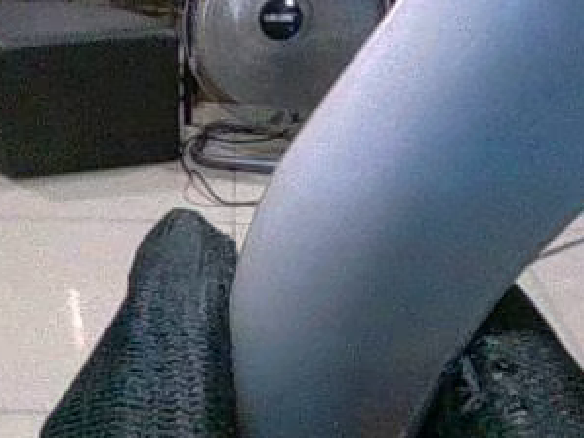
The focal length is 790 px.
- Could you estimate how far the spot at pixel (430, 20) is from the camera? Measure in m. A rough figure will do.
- Estimated at 0.06 metres.
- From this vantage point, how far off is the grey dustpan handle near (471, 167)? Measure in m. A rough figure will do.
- Depth: 0.06 metres.
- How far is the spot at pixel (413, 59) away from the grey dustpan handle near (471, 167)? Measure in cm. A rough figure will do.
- About 1 centimetre, straight-line.
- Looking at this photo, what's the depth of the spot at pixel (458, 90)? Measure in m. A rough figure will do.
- Somewhere near 0.06 metres.
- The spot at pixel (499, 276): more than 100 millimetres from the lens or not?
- No.
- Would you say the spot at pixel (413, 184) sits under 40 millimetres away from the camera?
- No.
